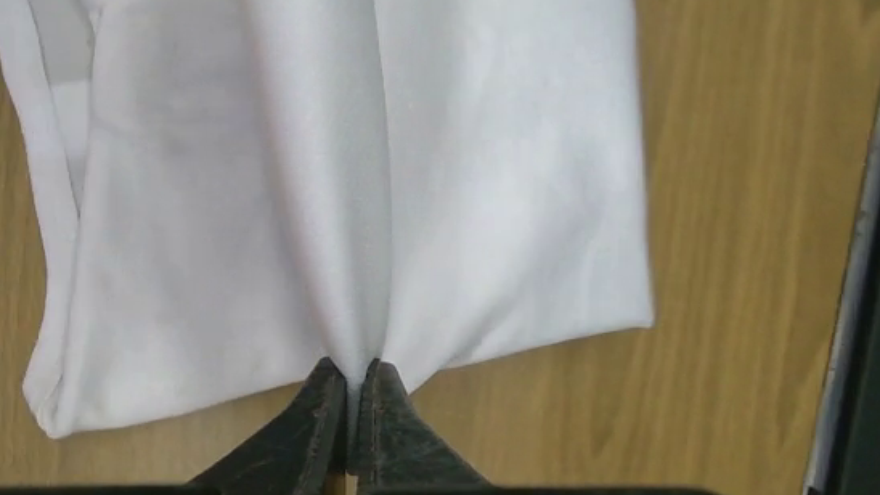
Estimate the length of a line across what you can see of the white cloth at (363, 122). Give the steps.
True size ≈ 21.1 cm
Opposite edges: (31, 168), (636, 85)
Size in pixels = √((636 − 31)² + (168 − 85)²) = 611 px
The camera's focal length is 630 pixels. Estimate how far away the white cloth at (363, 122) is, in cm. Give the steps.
Depth = focal length × true size ÷ size in pixels = 630 × 21.1 ÷ 611 = 21.8 cm
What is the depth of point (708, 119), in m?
0.26
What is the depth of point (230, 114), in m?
0.21
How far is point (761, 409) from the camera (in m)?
0.28
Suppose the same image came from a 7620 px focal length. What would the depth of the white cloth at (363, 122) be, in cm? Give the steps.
Depth = focal length × true size ÷ size in pixels = 7620 × 21.1 ÷ 611 = 263.1 cm
